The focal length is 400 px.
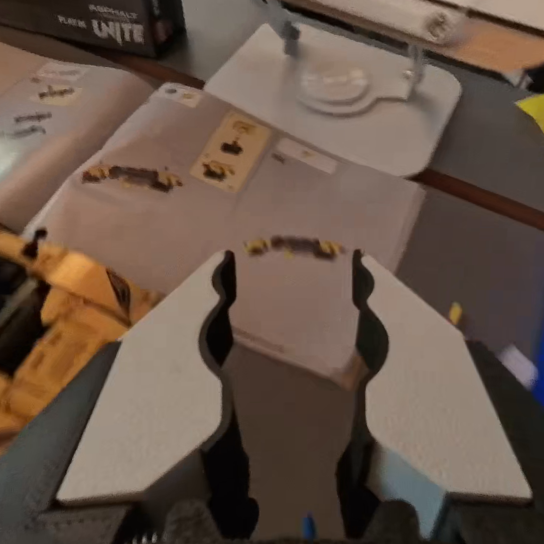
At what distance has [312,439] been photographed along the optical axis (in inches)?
9.42

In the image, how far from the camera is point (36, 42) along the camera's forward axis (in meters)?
0.45

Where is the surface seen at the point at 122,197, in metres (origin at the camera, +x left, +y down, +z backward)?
(0.115, -0.056, -0.326)

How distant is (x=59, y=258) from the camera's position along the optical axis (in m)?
0.26

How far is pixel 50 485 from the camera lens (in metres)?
0.06

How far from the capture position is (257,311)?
0.932 feet

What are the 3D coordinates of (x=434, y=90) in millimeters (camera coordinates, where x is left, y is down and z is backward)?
(-163, -179, -404)

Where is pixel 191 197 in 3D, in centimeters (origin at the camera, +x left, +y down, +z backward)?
(6.3, -5.8, -33.1)

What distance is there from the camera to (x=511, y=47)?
0.23m

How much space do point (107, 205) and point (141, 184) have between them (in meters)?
0.03

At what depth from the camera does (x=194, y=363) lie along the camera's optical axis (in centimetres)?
8.7

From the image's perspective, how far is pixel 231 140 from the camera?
1.168 ft

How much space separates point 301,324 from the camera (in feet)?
0.92

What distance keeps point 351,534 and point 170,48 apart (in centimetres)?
47.2
